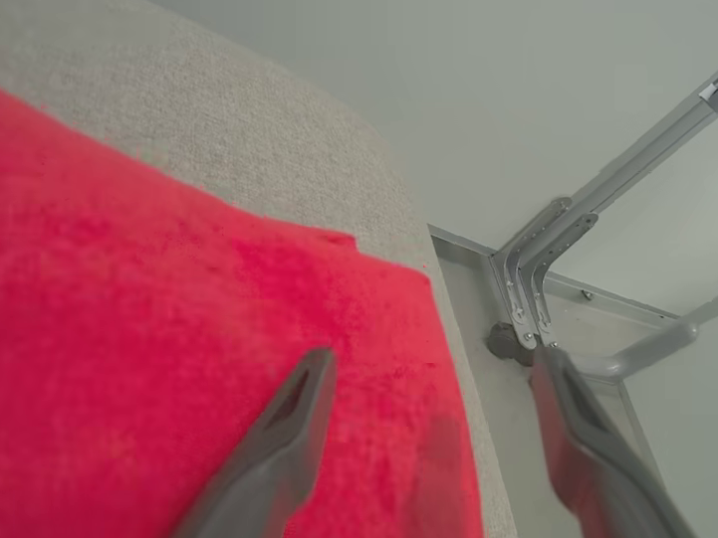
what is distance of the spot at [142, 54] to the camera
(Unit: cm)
23.5
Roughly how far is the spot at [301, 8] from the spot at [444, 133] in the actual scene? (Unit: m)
0.241
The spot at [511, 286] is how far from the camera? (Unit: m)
0.875
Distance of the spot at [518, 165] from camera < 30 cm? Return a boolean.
False
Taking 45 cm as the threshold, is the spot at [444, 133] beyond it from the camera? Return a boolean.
True
